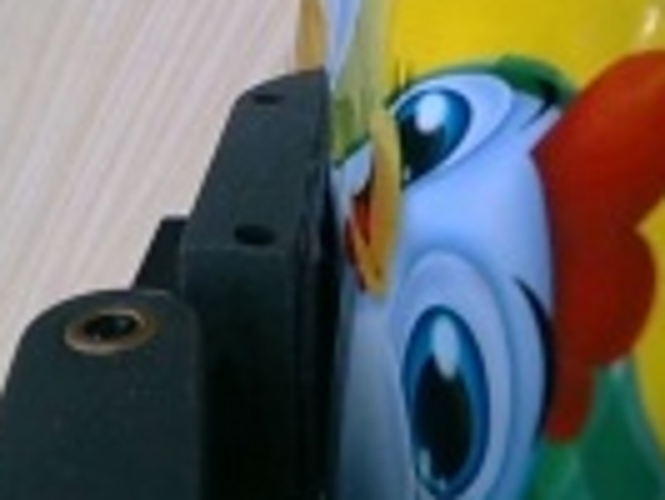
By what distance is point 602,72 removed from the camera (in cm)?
6.1

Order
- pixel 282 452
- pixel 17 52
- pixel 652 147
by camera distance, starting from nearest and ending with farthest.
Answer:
pixel 652 147, pixel 282 452, pixel 17 52

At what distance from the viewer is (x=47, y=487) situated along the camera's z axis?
69mm

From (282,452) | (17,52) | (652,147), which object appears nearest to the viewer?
(652,147)

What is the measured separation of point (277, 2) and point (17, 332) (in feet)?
0.35

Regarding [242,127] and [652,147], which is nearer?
[652,147]

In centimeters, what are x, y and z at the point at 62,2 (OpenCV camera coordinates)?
(-8.0, -7.4, 32.8)

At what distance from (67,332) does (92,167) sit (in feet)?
0.69

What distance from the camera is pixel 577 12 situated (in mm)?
63

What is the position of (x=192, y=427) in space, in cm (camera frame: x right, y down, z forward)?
(-0.9, 1.1, 7.3)

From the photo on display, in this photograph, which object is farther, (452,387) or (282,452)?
(282,452)

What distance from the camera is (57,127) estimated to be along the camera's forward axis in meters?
0.30

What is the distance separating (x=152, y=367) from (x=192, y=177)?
0.18m

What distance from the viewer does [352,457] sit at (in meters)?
0.09

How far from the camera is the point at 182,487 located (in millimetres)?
68

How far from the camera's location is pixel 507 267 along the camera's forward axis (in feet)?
0.22

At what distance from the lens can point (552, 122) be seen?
0.209 feet

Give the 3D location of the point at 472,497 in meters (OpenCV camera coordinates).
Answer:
(0.009, 0.015, 0.069)

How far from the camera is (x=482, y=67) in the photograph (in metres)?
0.07

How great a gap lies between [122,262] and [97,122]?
4.7 cm

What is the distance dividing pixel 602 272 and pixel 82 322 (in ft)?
0.14

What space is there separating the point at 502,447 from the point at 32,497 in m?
0.03
